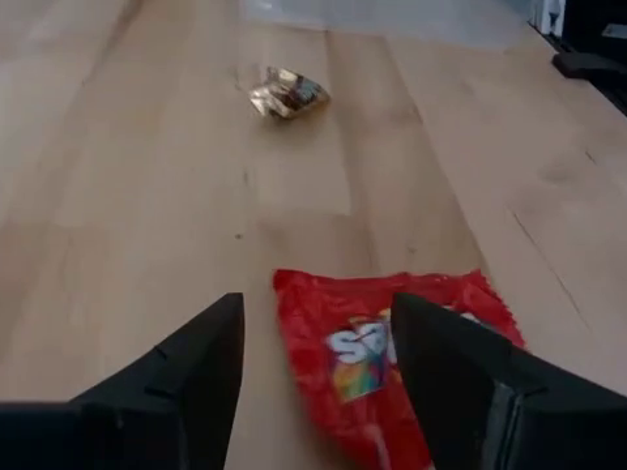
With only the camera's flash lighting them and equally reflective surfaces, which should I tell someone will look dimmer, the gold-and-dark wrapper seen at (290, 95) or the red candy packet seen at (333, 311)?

The gold-and-dark wrapper.

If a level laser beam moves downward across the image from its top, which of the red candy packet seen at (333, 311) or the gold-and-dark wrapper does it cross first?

The gold-and-dark wrapper.

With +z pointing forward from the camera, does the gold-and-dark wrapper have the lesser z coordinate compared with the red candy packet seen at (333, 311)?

No.

